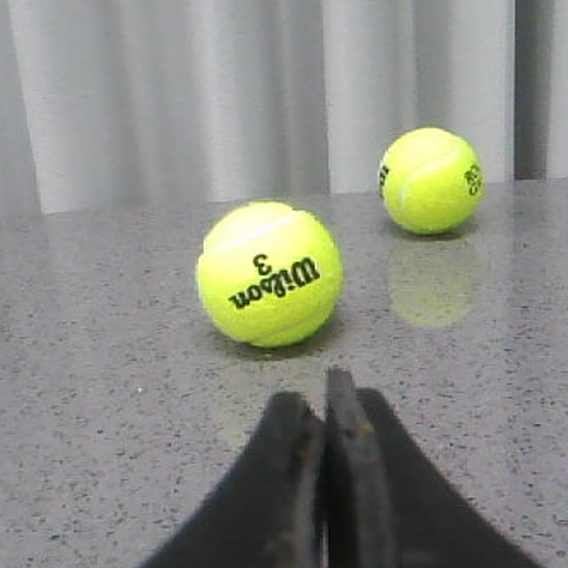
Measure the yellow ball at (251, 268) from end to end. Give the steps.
True span ≈ 6.6 cm
Edges: (202, 252), (338, 298)
Apparent span = √((338 − 202)² + (298 − 252)²) = 144 px
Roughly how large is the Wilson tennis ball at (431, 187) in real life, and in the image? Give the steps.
True span ≈ 6.7 cm
Edges: (431, 129), (431, 233)
Apparent span = 233 − 129 = 104 px
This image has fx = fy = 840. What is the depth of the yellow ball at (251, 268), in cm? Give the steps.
Depth = focal length × true span ÷ apparent span = 840 × 6.6 ÷ 144 = 38.5 cm
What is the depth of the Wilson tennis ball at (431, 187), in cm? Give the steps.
Depth = focal length × true span ÷ apparent span = 840 × 6.7 ÷ 104 = 54.1 cm
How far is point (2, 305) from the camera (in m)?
0.48
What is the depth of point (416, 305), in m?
0.44
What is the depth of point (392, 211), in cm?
54.4
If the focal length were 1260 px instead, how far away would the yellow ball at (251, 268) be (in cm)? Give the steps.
Depth = focal length × true span ÷ apparent span = 1260 × 6.6 ÷ 144 = 57.8 cm
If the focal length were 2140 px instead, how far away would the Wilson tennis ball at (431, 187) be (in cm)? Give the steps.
Depth = focal length × true span ÷ apparent span = 2140 × 6.7 ÷ 104 = 137.9 cm
